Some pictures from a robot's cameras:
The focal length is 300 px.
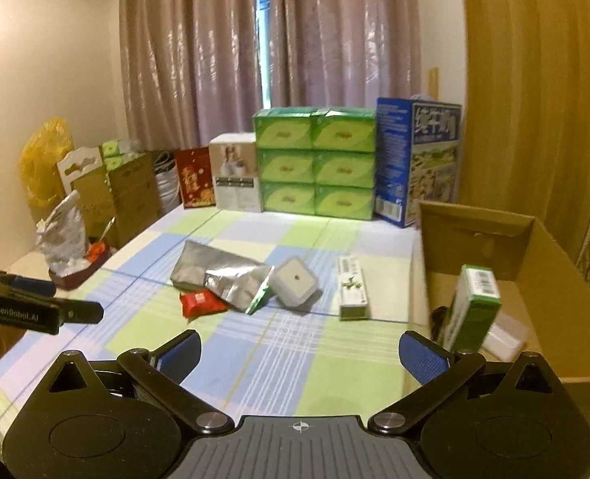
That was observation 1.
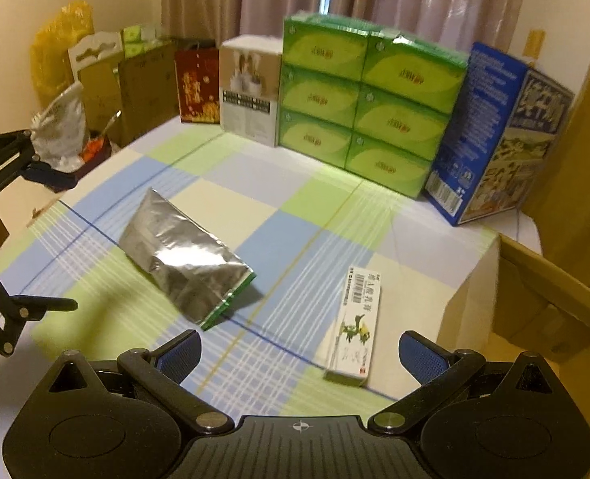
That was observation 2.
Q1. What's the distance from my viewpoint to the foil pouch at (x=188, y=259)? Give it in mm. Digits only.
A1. 289

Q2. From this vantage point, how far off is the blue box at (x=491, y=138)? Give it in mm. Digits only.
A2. 317

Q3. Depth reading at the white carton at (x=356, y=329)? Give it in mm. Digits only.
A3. 269

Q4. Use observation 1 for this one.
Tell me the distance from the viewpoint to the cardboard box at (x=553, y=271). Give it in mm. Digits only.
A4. 298

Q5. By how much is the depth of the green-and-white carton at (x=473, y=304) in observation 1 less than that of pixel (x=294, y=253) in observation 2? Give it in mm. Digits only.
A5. 153

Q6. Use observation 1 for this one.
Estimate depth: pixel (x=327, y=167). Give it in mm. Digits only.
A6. 627

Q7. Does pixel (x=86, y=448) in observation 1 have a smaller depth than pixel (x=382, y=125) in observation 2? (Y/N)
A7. Y

